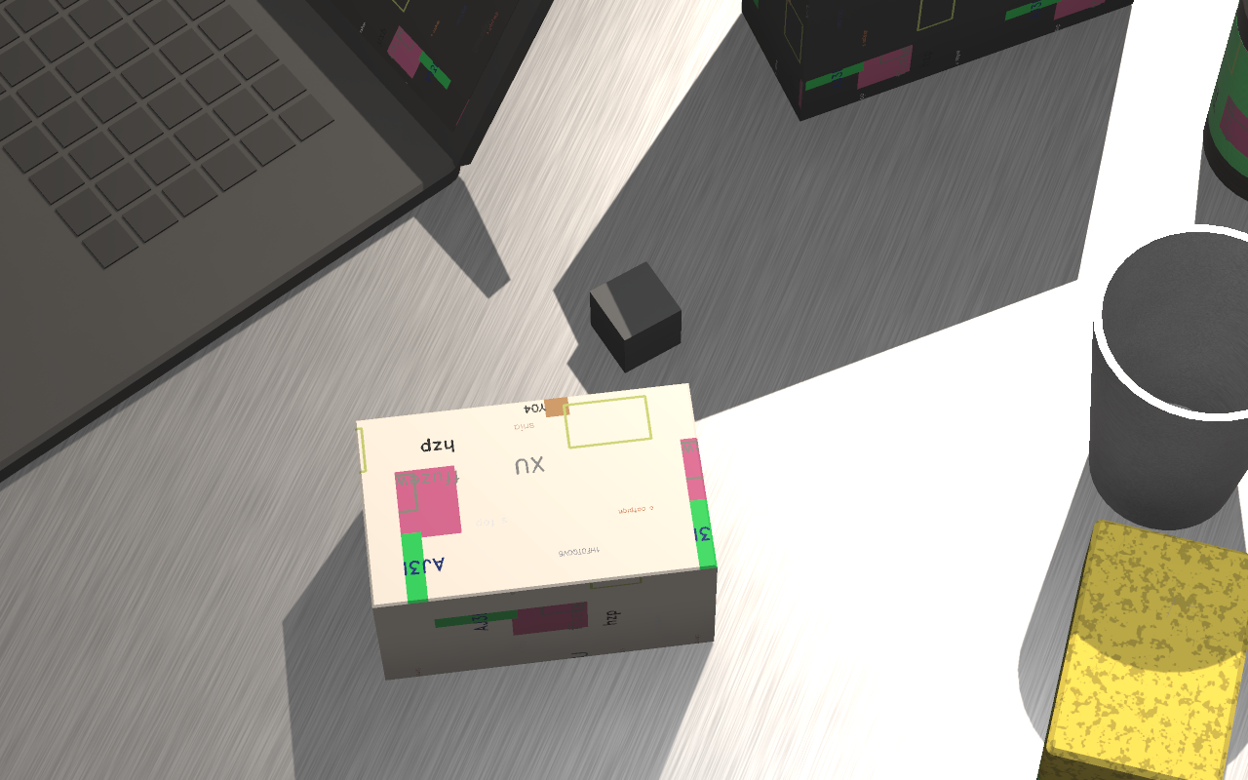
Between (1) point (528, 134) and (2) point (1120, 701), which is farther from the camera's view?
(1) point (528, 134)

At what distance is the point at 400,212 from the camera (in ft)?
4.07

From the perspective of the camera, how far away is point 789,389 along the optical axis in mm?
1206

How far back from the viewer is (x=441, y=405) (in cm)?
120.4

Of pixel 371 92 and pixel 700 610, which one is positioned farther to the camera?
pixel 371 92

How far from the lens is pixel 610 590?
110.4 cm

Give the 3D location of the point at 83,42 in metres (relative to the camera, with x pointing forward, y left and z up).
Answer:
(1.272, 0.221, 0.142)

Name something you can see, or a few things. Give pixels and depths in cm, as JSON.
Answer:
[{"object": "box", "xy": [536, 531], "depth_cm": 110.5}]

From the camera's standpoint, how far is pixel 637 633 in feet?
3.73

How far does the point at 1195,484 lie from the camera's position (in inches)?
44.51

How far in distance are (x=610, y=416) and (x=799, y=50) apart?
0.626 ft

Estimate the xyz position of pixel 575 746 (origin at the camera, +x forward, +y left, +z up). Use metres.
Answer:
(1.135, 0.018, -0.130)

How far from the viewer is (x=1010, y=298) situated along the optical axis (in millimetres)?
1225

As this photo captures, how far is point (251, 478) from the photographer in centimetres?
118.9

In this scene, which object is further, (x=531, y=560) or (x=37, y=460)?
(x=37, y=460)

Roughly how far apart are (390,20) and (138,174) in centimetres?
11.8

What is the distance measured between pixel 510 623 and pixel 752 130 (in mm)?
257

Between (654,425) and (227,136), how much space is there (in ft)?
0.78
